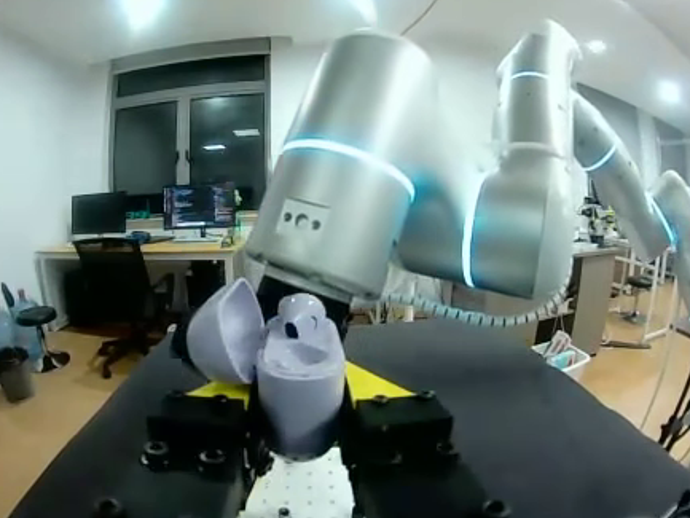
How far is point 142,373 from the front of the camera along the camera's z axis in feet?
1.443

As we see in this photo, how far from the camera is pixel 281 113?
2.641 meters

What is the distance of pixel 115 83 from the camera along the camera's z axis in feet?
8.009

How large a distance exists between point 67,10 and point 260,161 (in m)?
2.130

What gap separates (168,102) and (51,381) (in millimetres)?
2592

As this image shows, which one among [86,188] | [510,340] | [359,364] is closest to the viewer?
[359,364]

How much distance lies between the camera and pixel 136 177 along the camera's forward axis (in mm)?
2669

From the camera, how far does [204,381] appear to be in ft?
1.463

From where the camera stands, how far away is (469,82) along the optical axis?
258.7 centimetres

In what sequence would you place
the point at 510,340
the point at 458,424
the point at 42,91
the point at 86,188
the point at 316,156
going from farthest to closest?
the point at 86,188 → the point at 42,91 → the point at 510,340 → the point at 458,424 → the point at 316,156

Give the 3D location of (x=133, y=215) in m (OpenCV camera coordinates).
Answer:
(-1.952, -0.383, 2.645)

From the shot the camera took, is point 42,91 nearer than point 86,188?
Yes

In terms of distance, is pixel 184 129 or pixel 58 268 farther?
pixel 184 129

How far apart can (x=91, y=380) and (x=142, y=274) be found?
788 mm

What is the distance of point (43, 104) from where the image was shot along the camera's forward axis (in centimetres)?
168.5

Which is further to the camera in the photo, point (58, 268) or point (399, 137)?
point (58, 268)

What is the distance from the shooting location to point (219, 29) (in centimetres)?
216.3

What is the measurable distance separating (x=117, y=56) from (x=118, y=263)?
221.5 cm

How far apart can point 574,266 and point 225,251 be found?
2.055m

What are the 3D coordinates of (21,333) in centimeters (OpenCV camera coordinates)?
(-204.6, 54.4, 136.4)

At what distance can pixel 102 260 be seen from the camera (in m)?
1.498

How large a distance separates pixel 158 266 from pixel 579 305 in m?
2.729

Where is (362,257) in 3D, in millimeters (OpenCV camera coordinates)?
(10, -1, 191)
